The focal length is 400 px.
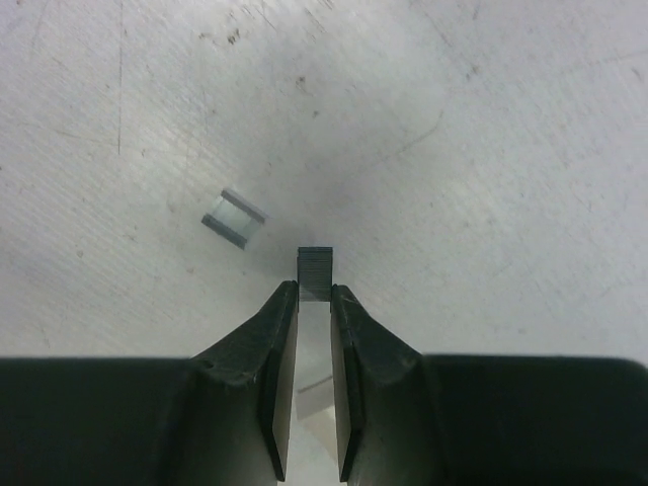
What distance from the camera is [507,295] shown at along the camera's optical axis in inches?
6.72

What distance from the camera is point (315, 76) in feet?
0.416

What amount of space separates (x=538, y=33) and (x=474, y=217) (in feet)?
0.211

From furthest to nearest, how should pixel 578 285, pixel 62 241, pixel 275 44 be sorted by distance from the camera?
pixel 578 285 → pixel 62 241 → pixel 275 44

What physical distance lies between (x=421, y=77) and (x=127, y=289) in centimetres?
13.1

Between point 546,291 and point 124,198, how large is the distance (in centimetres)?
17.3

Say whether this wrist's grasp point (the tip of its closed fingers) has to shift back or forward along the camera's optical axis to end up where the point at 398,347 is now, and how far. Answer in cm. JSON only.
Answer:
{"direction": "back", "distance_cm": 6.4}

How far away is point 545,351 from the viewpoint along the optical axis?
0.187 metres

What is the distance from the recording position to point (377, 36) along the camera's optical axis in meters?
0.123

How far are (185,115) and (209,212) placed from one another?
0.033 m

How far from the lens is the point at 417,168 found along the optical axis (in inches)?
5.62

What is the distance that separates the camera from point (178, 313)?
0.159 metres

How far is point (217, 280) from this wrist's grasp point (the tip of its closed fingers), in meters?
0.038

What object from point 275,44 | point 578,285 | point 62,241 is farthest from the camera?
point 578,285

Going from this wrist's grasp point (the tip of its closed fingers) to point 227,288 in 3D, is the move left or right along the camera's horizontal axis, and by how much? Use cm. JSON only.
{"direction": "left", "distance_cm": 3.4}

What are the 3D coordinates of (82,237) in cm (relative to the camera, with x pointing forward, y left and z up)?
(14.2, 8.6, 0.2)

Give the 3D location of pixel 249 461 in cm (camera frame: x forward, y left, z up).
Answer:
(6.0, 1.1, -3.3)

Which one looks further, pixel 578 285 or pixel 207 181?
pixel 578 285

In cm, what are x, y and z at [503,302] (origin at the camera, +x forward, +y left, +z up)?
(17.2, -7.9, -2.6)

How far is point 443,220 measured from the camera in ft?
0.501

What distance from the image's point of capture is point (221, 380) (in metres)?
0.041

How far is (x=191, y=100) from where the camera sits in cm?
12.6

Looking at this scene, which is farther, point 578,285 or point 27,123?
point 578,285

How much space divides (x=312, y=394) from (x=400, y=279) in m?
0.069

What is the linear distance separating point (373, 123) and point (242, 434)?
108 mm

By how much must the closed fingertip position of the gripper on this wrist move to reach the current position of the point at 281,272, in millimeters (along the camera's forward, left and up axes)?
(6, 13, 7)
